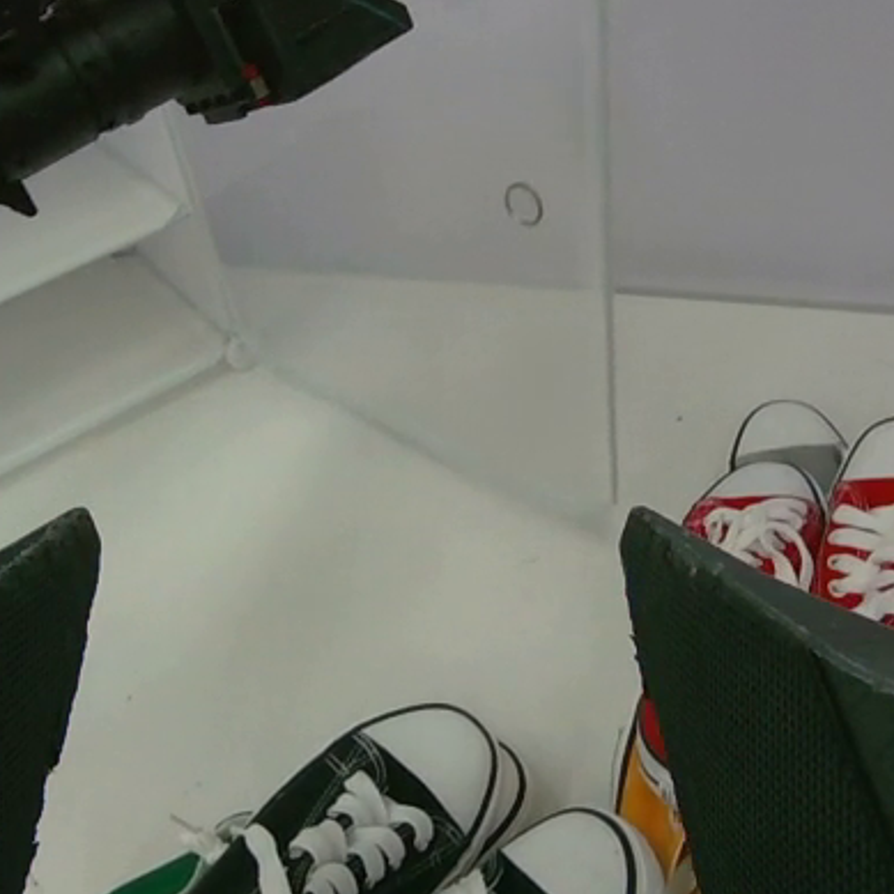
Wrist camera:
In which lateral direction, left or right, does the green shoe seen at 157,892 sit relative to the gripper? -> left
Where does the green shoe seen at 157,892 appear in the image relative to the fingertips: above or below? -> below
